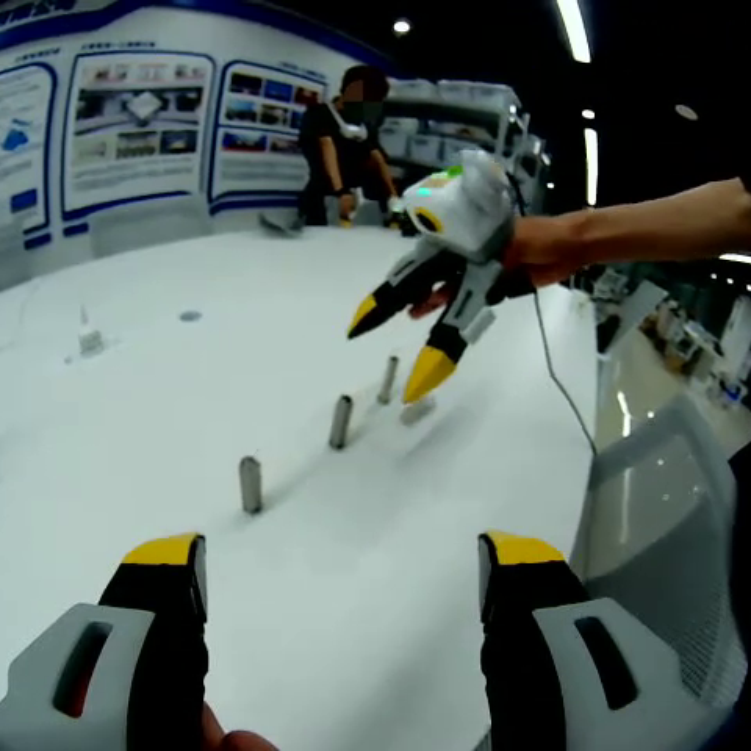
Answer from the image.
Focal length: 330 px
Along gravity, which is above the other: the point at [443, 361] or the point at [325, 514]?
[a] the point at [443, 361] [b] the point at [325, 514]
a
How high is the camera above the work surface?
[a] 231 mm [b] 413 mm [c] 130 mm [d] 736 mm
a
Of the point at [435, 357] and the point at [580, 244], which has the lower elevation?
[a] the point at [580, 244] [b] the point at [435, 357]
b
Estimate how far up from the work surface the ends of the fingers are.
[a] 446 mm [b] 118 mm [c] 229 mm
b
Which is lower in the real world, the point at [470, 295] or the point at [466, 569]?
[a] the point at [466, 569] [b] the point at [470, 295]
a
